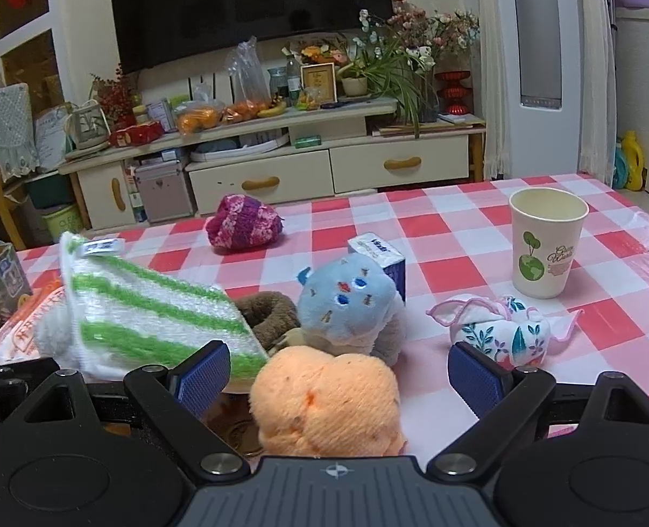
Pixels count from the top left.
The estimated depth of the spot at pixel (579, 107) from the camera is 1.00 meters.
The estimated depth of the spot at pixel (41, 158) from the camera is 1.58 meters.
From the lens, the spot at pixel (101, 54) is about 1.47 meters away.
